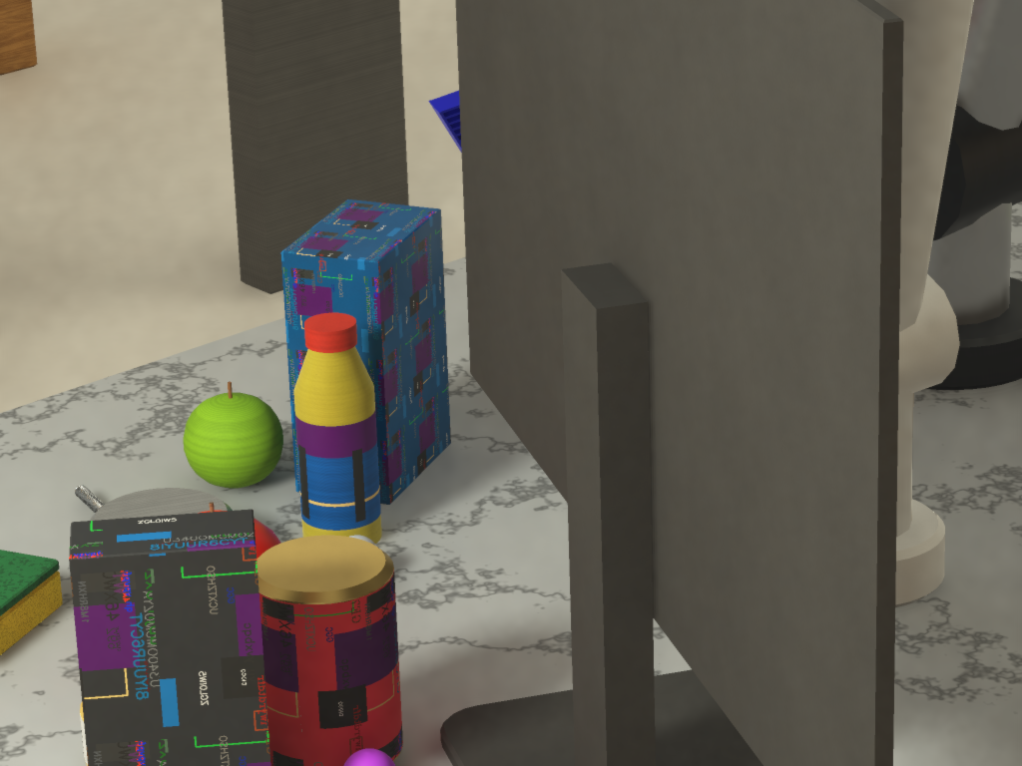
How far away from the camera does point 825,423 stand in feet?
4.376

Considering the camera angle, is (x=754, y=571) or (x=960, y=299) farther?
(x=960, y=299)

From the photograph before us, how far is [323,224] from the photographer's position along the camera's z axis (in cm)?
201.3

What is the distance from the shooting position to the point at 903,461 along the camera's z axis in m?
1.855

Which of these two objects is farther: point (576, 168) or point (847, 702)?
point (576, 168)

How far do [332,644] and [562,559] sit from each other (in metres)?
0.297

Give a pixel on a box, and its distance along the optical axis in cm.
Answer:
(393, 323), 198.4 cm

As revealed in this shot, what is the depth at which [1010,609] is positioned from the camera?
6.095 feet

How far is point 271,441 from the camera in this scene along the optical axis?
6.635 ft

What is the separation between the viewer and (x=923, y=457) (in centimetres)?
205.2

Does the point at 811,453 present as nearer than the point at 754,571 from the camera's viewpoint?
Yes

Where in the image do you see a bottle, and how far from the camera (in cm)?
(336, 433), 192.3 cm

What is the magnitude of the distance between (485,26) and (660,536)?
12.98 inches

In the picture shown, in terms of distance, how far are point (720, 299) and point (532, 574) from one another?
0.503 m

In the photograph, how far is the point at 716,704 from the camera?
1746mm

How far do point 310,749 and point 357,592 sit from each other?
3.50 inches

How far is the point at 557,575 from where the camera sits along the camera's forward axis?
1916 millimetres

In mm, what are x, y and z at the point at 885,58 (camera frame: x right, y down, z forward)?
(137, -119, 1220)

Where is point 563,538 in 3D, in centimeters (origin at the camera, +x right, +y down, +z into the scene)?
(3.1, 9.1, 196.2)
